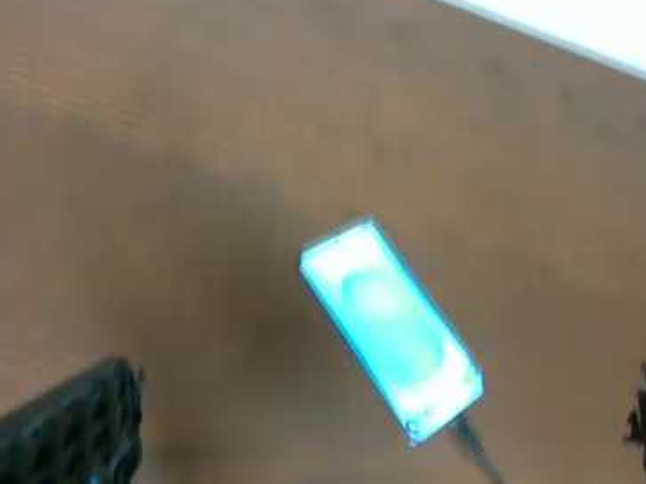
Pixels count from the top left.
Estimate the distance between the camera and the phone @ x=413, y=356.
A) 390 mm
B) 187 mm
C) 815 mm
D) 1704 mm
A
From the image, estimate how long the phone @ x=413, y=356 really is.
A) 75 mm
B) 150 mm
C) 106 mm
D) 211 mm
B
